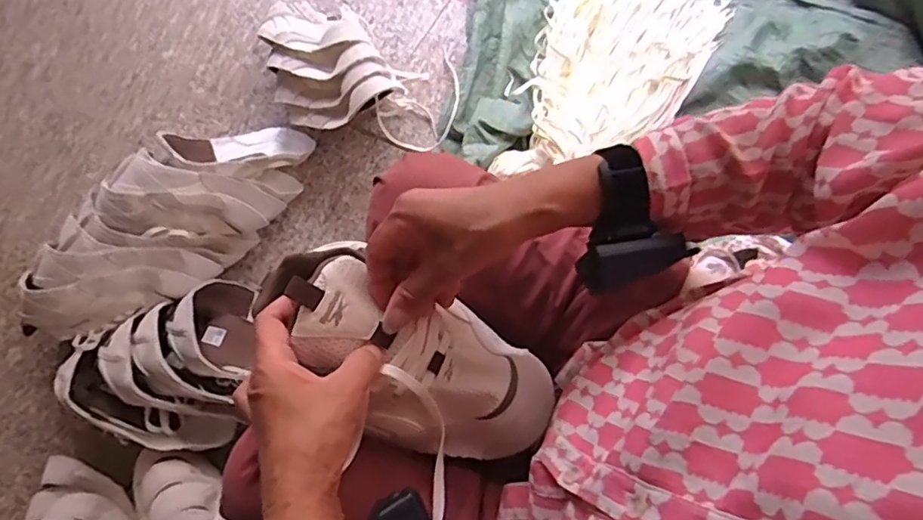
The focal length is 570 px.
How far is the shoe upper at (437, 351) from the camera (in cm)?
43.4
